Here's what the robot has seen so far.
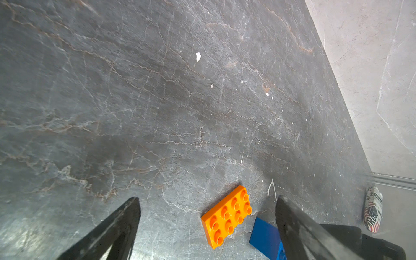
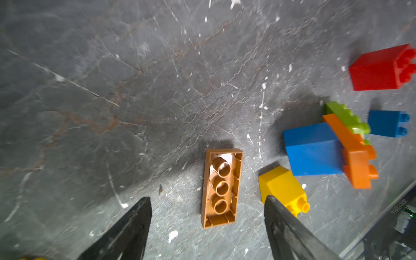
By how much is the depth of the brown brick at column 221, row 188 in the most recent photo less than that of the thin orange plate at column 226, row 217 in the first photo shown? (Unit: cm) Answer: 3.1 cm
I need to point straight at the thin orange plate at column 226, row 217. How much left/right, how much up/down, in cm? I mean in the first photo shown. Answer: Right by 2.1 cm and down by 7.0 cm
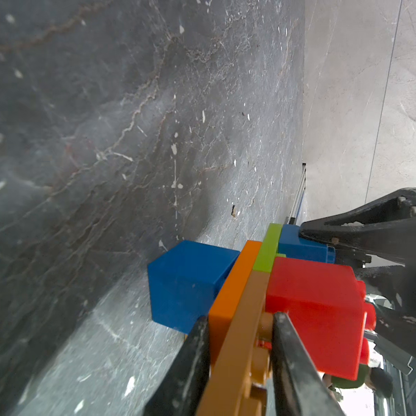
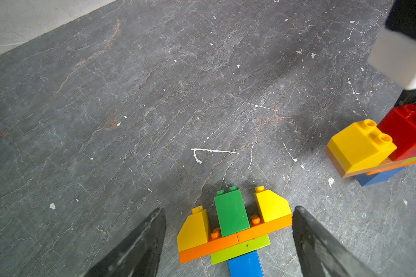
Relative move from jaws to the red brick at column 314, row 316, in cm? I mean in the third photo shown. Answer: Right by 2.9 cm, up by 1.0 cm and back by 0.1 cm
